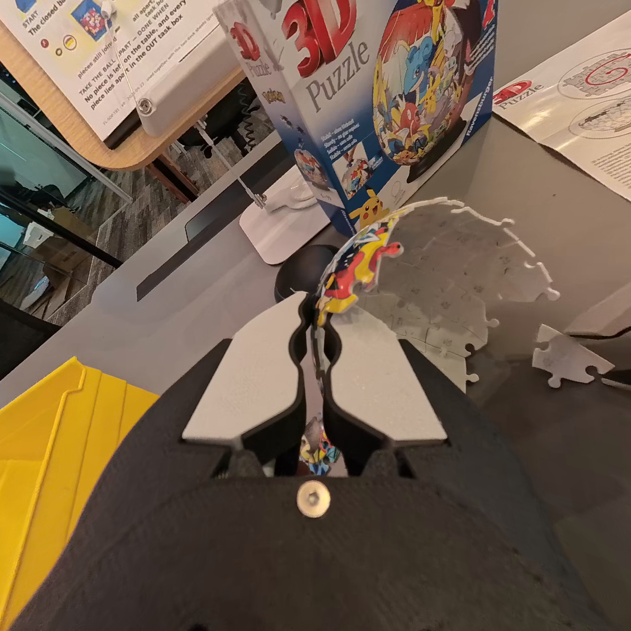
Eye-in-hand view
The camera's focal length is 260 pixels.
Would you say pixel (x=7, y=564) is behind pixel (x=553, y=187), depth-wise, from the camera's view? Write 1 for yes and 0 for no. -> 1
Would you say pixel (x=10, y=436) is behind pixel (x=15, y=269), depth-wise, from the camera's view? Write 1 for yes and 0 for no. -> 0
Would you say pixel (x=215, y=174) is behind pixel (x=494, y=338), depth-wise, from the camera's view? Write 1 for yes and 0 for no. -> 1
Estimate the camera's range to pixel (x=321, y=430). In cm, please. -> 20.4
Distance between pixel (x=553, y=187) and pixel (x=15, y=269) please
In cm, please. -> 622.0
I'd like to know the distance between pixel (x=7, y=564) and pixel (x=10, y=436). In cm, please. -> 12.5
